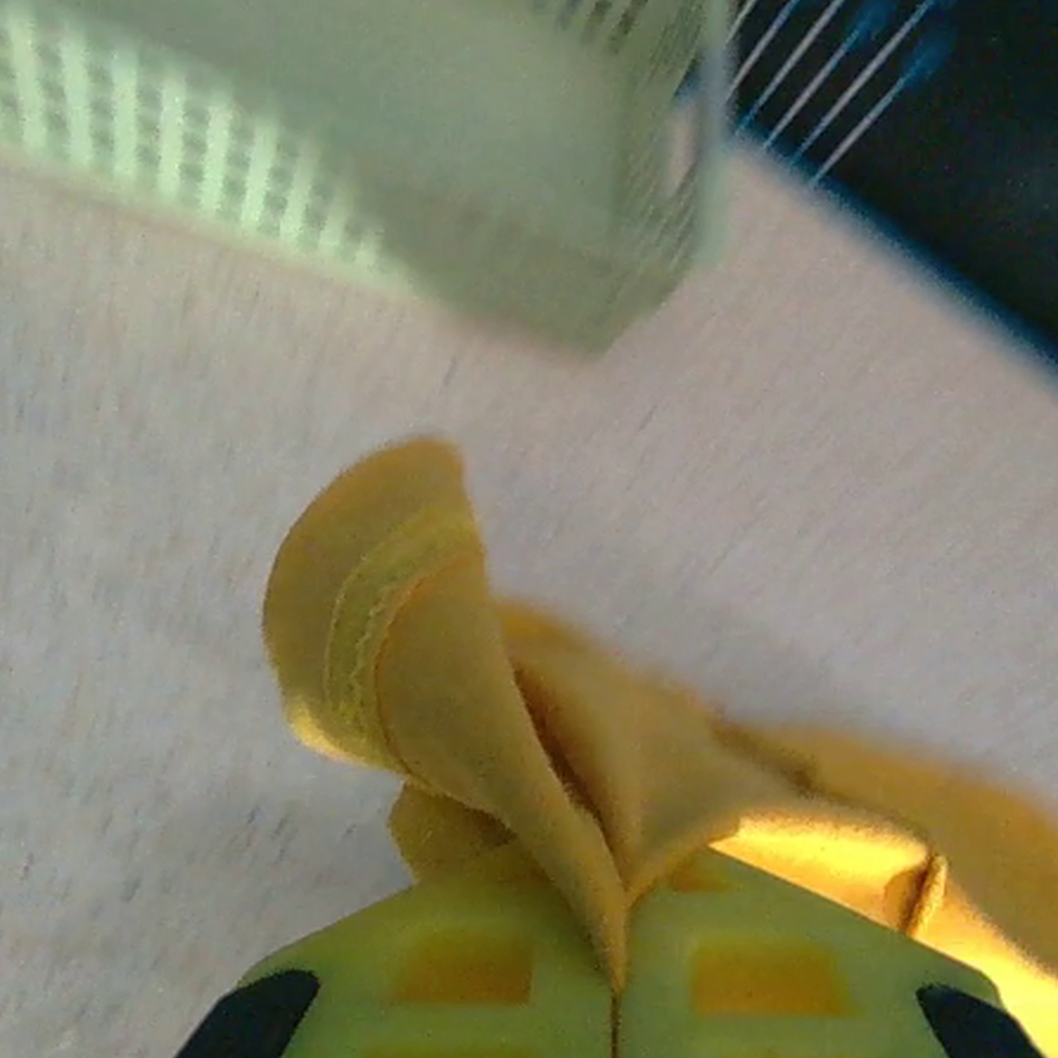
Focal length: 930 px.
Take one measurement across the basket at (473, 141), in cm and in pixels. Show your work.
Physical size ≈ 26.5 cm
Opposite edges: (24, 160), (719, 160)
Size in the image = 719 - 24 = 695 px
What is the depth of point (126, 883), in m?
0.28
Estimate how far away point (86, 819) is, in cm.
27.5
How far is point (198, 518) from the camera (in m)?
0.32
